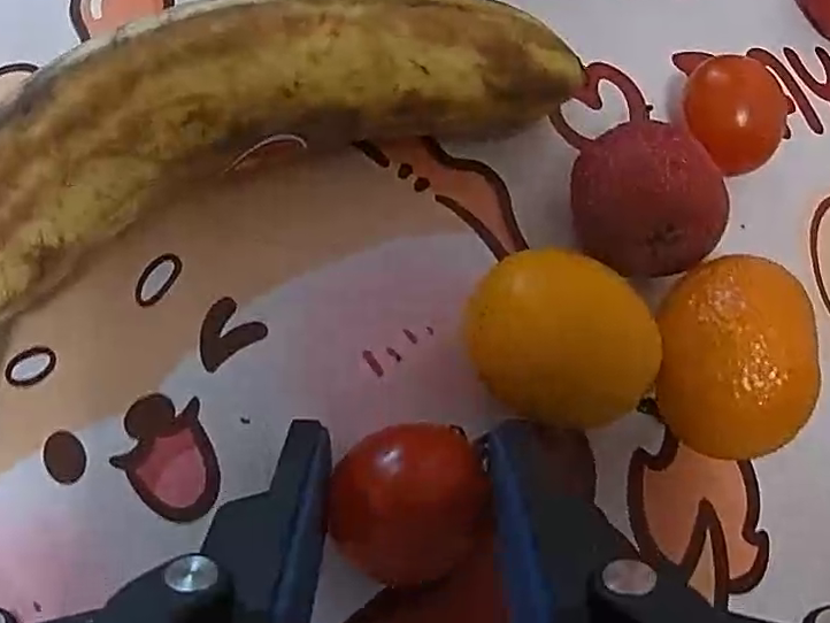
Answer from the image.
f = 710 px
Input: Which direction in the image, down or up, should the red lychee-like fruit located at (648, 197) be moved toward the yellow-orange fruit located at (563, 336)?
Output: down
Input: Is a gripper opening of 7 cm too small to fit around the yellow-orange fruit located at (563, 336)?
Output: no
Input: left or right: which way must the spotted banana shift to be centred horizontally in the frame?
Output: right
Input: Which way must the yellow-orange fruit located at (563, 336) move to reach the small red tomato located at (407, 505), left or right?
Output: left
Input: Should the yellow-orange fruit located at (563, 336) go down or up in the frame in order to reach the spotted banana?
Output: up
